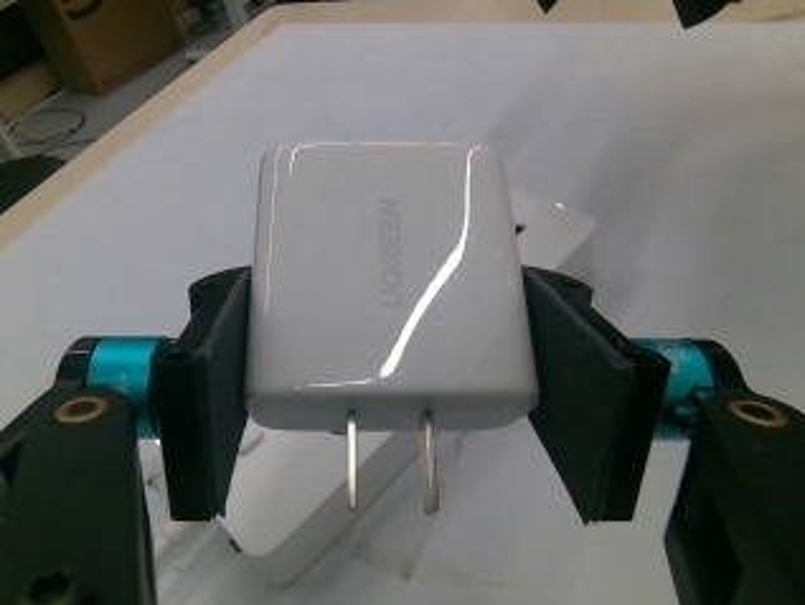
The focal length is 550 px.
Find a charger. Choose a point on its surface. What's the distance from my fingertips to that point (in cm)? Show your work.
Where the fingertips would meet: pixel (382, 341), depth ≈ 11.4 cm
Charger: pixel (392, 349), depth ≈ 8.6 cm
Forward = object depth - fingertip depth = 8.6 - 11.4 = -2.8 cm
Right of the fingertips ≈ -0.1 cm
Down from the fingertips ≈ -0.1 cm
Total distance = sqrt(forward^2 + right^2 + down^2) = sqrt((-2.8)^2 + (-0.1)^2 + (-0.1)^2) = 2.8 cm
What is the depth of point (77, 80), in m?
2.369
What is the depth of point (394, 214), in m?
0.097
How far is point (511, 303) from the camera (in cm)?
9.1
